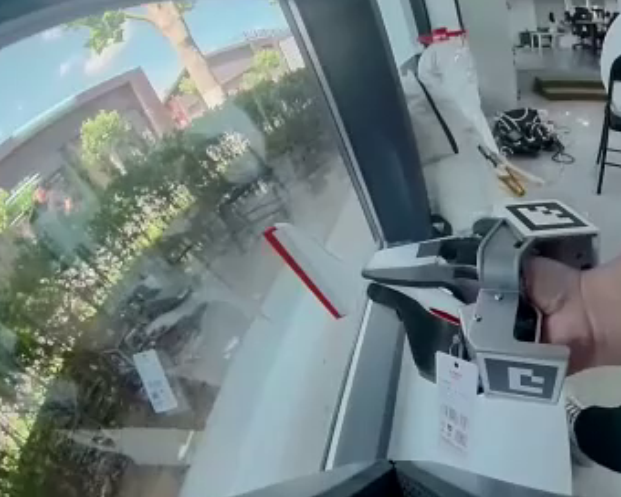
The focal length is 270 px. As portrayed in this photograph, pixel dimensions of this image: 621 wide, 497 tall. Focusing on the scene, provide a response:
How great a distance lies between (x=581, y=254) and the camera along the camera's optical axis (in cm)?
14.6

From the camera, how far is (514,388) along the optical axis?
0.416ft

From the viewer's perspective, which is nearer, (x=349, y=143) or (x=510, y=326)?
(x=510, y=326)

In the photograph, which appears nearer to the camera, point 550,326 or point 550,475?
point 550,326

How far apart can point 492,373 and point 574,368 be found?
0.185 feet

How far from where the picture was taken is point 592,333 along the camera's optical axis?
103mm

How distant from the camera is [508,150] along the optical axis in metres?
1.64

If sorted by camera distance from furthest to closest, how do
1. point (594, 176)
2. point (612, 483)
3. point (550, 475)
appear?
point (594, 176) > point (612, 483) > point (550, 475)

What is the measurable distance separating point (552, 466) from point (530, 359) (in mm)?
217

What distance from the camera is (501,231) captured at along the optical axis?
6.47 inches

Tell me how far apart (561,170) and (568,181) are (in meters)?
0.15

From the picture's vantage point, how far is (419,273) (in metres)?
0.20

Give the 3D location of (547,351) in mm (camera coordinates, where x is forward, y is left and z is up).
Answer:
(99, -119, -47)

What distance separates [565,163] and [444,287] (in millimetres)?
1998

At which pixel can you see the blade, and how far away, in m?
(302, 267), 0.298 m

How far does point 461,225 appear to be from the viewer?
573mm

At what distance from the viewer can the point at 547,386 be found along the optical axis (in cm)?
10.7

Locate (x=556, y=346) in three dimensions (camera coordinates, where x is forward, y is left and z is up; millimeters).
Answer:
(98, -124, -44)
